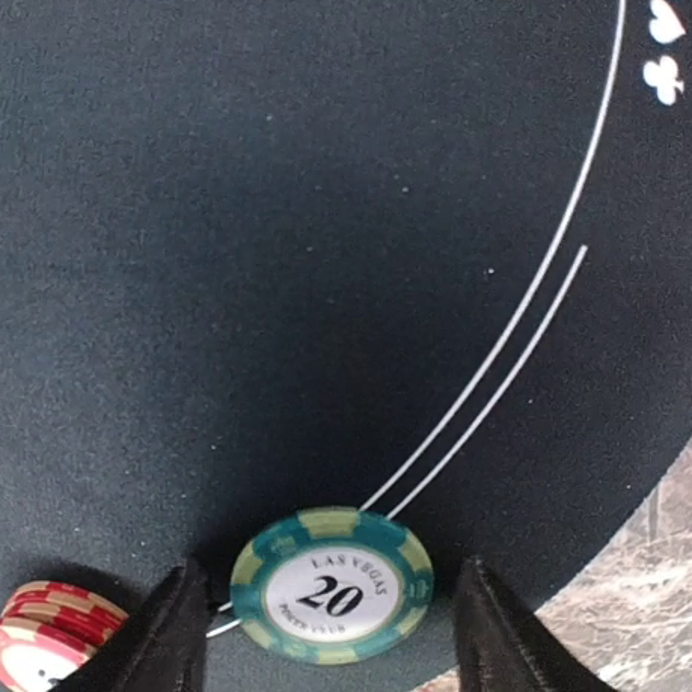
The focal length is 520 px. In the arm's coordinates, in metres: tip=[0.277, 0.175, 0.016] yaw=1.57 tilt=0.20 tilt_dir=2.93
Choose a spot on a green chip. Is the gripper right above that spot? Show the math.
Green chip: pixel (332, 585)
Going straight down, the gripper lands at: (331, 593)
Error right in the image ≈ 0.000 m
Error up in the image ≈ 0.004 m
Image right, in the arm's axes = (cos(yaw), sin(yaw)) = (cos(1.57), sin(1.57)) = (0.001, 1.000)
Image up, in the arm's axes = (-sin(yaw), cos(yaw)) = (-1.000, 0.001)
Move = error right × image right + error up × image up = 0.000 × (0.001, 1.000) + 0.004 × (-1.000, 0.001) = (-0.004, 0.000) m
New position = tip + move = (0.277, 0.175) + (-0.004, 0.000) = (0.273, 0.175) m
Length of the move = √((-0.004)² + 0.000²) = 0.004 m
Lined up (within 0.02 m)? 0.004 < 0.02, so yes
